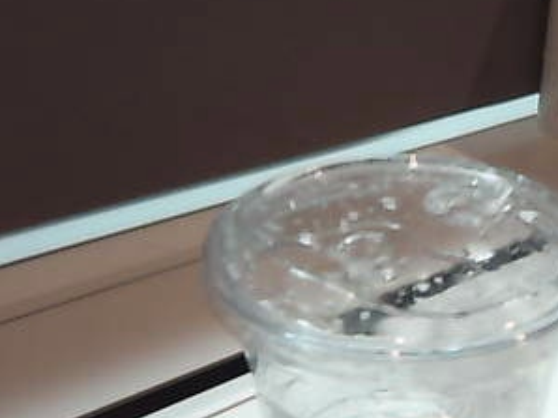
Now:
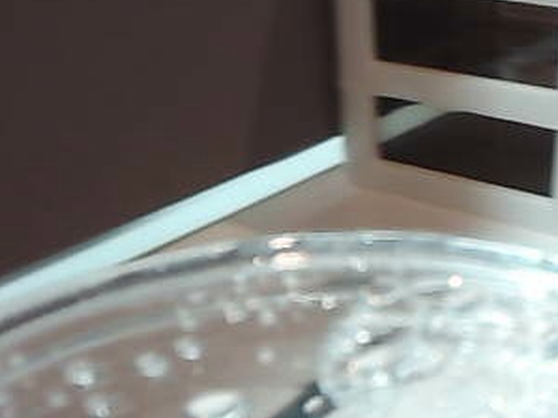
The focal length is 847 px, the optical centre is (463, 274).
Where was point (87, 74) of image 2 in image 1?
[377, 33]
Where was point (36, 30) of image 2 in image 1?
[353, 4]
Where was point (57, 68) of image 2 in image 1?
[360, 28]
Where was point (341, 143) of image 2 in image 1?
[538, 99]
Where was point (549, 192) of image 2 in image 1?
out of view
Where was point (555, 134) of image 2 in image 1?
out of view
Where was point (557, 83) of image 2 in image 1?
out of view
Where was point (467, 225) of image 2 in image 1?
out of view
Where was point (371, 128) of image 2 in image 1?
out of view
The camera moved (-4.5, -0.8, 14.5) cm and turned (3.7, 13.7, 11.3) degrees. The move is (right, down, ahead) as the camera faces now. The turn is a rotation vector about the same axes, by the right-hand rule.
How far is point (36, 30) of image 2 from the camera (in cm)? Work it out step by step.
In image 1: (353, 4)
Lens distortion: small
Without the rotation = (353, 4) rotated by (-3.7, -13.7, -11.3) degrees = (92, 95)
Disparity in y = 95 - 30 = 65 px
Pixels from centre = 95 - 274 = -179 px
Depth = (focal length × move down - pixels from centre × move ahead) / disparity = (847 × (-0.8) - (-179) × 14.5) / 65 = (-677.6 - (-2595.5)) / 65 = 1917.9 / 65 = 29.5 cm
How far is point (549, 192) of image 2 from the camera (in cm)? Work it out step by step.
In image 1: out of view, so can't triangulate
Depth by eye ≈ 37.8 cm
